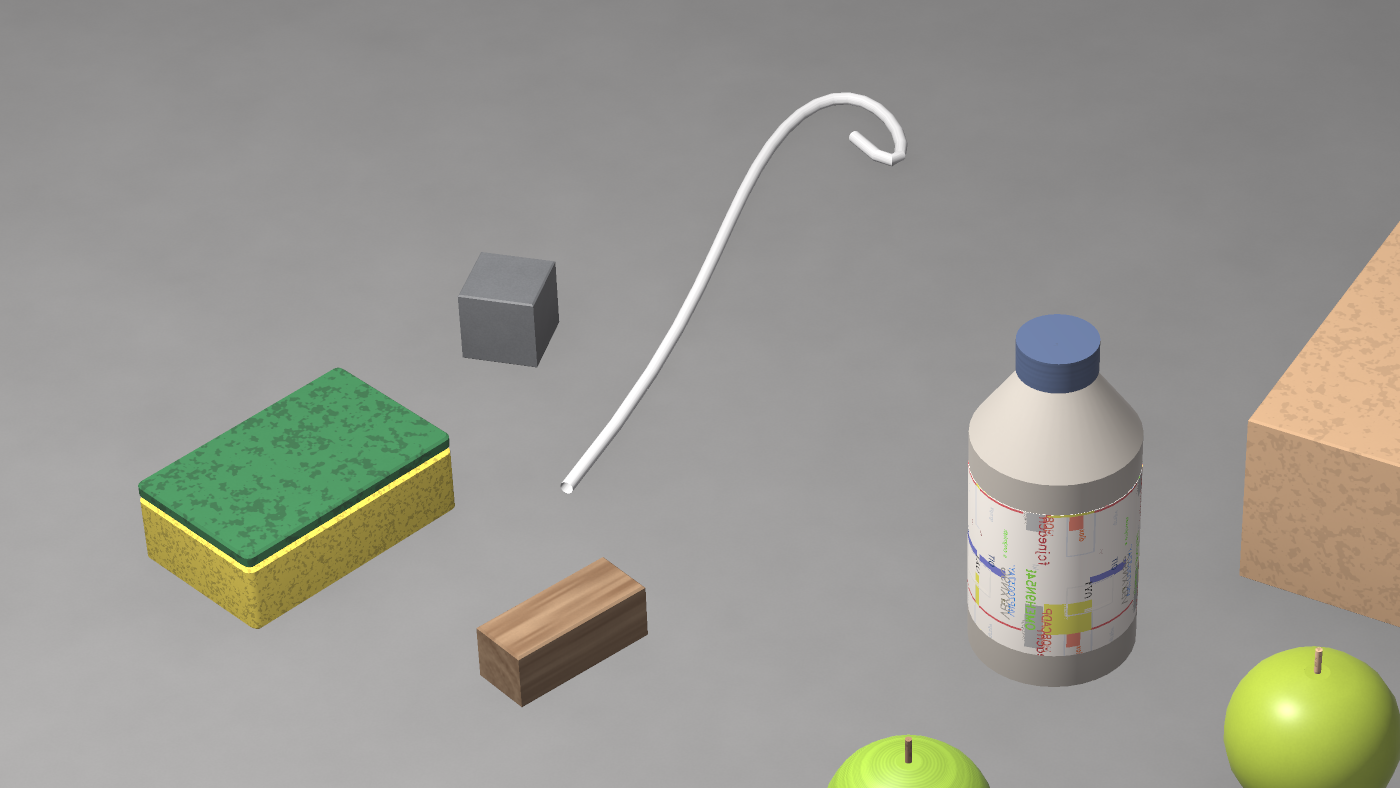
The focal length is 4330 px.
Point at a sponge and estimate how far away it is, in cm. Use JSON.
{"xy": [297, 496], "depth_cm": 164.0}
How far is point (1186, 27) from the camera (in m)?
1.951
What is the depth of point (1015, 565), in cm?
156.6
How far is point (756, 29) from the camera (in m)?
1.961
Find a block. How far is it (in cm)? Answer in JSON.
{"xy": [508, 309], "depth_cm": 174.7}
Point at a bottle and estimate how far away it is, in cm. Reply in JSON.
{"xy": [1054, 513], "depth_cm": 154.6}
